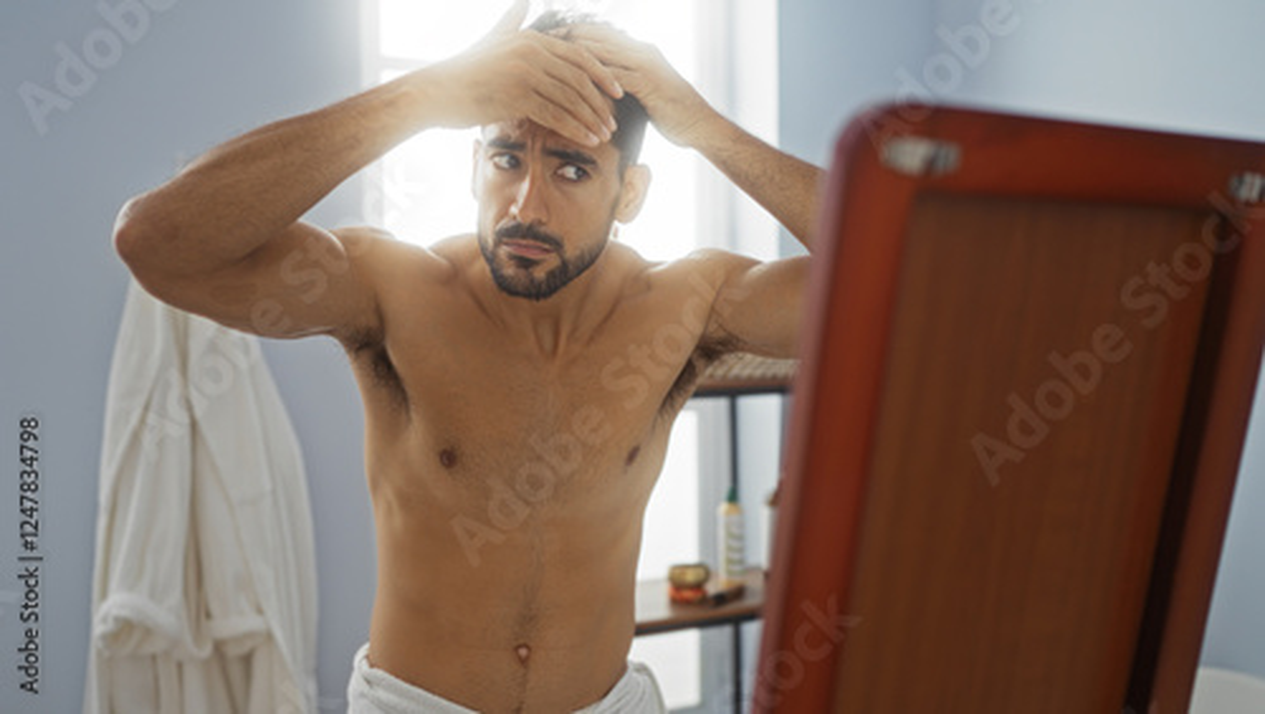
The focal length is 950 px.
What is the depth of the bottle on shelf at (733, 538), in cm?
219.1
